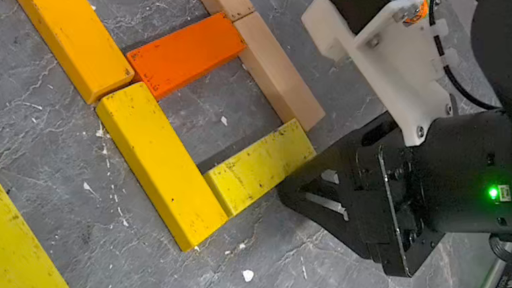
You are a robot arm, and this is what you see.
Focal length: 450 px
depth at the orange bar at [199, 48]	29.3 cm.
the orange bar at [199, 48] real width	3.2 cm.
